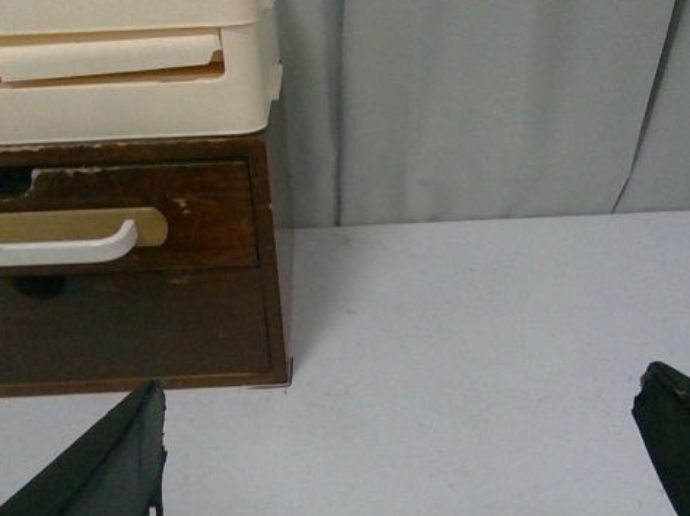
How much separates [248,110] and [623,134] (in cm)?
46.7

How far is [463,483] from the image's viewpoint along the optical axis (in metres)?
0.405

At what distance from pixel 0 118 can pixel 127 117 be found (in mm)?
80

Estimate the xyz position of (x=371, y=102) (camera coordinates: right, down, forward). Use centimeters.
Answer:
(2.7, -16.3, 60.8)

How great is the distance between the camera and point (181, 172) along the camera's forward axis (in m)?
0.380

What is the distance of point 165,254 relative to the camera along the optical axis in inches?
16.22

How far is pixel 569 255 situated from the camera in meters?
0.670

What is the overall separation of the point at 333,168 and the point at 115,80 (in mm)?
326

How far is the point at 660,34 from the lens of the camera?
58.6cm

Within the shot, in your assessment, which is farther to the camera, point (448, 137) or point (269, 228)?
point (448, 137)

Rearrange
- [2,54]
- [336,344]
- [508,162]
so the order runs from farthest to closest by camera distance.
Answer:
[508,162], [336,344], [2,54]

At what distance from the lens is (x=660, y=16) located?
575 mm

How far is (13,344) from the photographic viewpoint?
0.447 metres

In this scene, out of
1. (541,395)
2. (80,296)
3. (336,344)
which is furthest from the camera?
(336,344)

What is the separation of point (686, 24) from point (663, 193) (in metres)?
0.195

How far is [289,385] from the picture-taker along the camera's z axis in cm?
48.3

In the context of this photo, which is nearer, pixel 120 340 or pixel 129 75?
pixel 129 75

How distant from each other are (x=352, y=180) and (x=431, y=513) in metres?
0.378

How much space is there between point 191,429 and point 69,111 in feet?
0.809

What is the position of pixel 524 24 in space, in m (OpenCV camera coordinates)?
(0.177, -0.231, 0.572)

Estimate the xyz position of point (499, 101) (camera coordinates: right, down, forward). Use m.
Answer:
(0.163, -0.166, 0.617)

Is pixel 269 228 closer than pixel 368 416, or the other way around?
pixel 269 228

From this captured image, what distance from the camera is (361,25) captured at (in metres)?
0.562
